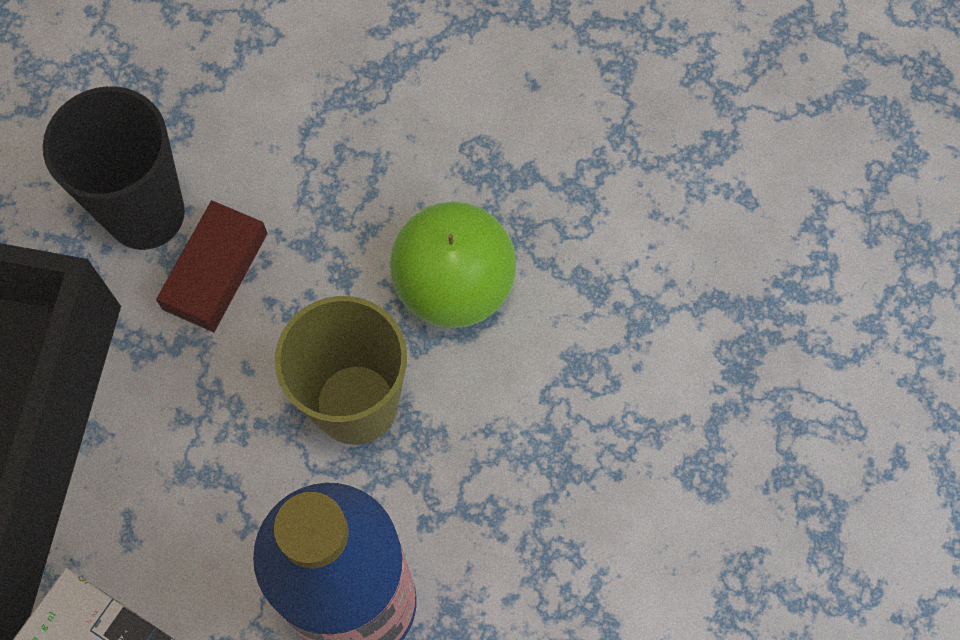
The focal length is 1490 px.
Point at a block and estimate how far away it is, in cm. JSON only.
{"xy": [212, 266], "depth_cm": 86.1}
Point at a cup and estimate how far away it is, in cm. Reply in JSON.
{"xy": [114, 158], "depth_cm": 86.9}
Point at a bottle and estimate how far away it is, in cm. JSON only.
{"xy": [335, 566], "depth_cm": 64.1}
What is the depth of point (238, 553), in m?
0.825
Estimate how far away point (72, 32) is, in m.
0.935
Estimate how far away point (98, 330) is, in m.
0.841
